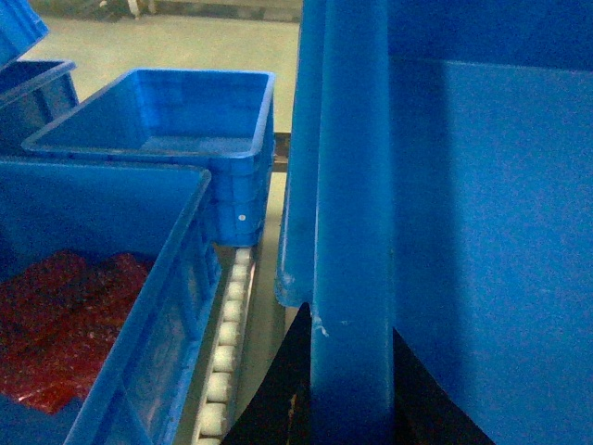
Q: What's the distance to the spot at (344, 174) from the camera position? Answer in a sentence.
A: The estimated depth of the spot at (344, 174) from the camera is 8.2 cm.
Q: Going by depth from the camera, is the spot at (118, 280) the nearer one relative to the spot at (143, 139)? Reply YES or NO.
A: YES
Q: Let me know the depth of the spot at (323, 225). Answer in a sentence.
A: The spot at (323, 225) is at a depth of 7.7 cm.
